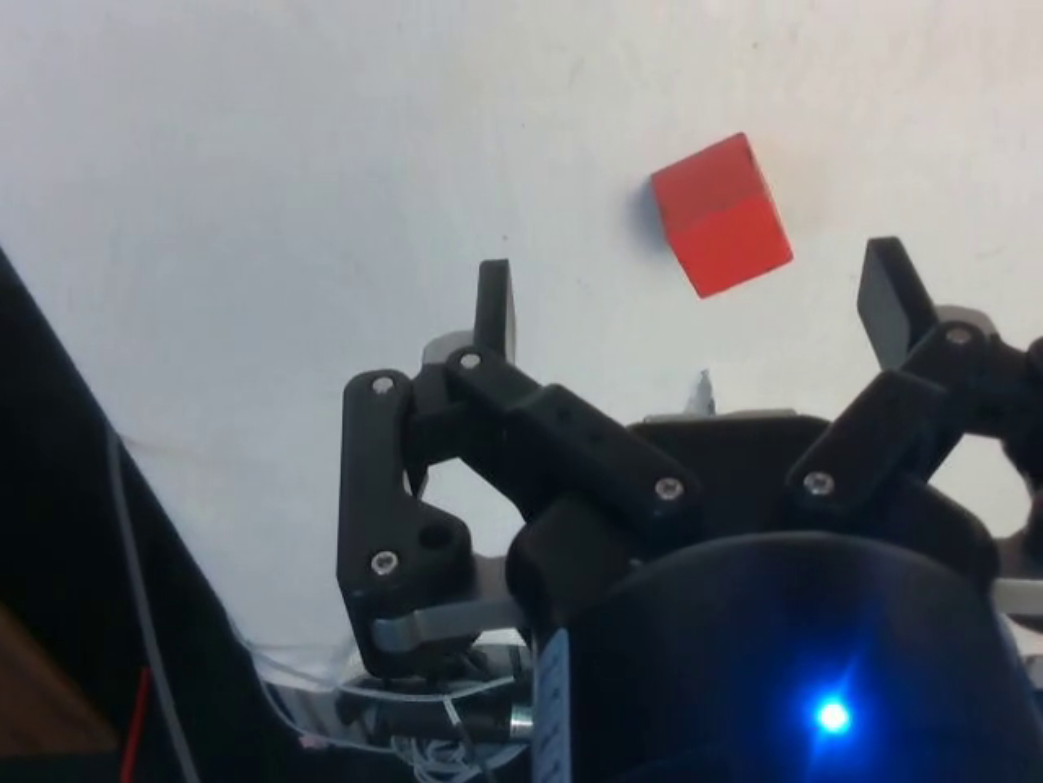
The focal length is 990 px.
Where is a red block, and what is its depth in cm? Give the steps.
Position in the image: (722, 216)
Opposite edges: (690, 155), (746, 281)
Size in pixels = √((746 - 690)² + (281 - 155)²) = 138 px
True size ≈ 6.8 cm
Depth = focal length × true size / size in pixels = 990 × 6.8 / 138 = 48.8 cm
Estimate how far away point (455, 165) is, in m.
0.491
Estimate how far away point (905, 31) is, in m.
0.452
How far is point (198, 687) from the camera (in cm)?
108.8
